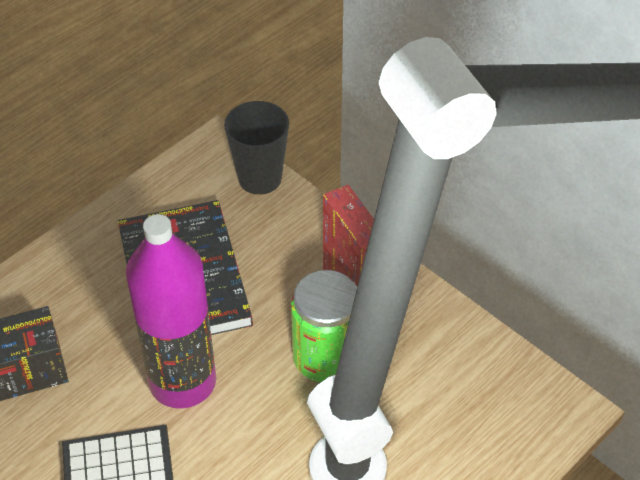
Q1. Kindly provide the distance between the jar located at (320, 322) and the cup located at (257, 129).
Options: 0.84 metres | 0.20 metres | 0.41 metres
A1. 0.41 metres

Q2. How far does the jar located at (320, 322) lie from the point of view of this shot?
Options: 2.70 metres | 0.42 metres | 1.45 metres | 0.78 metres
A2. 1.45 metres

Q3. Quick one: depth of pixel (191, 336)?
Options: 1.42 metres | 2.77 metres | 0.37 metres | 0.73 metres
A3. 1.42 metres

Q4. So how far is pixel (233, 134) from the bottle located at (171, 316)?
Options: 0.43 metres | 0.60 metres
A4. 0.43 metres

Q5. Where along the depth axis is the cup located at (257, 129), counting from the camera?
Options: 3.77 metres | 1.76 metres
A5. 1.76 metres

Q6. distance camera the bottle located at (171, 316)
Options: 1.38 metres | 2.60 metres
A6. 1.38 metres

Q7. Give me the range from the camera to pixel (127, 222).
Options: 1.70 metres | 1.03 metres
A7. 1.70 metres

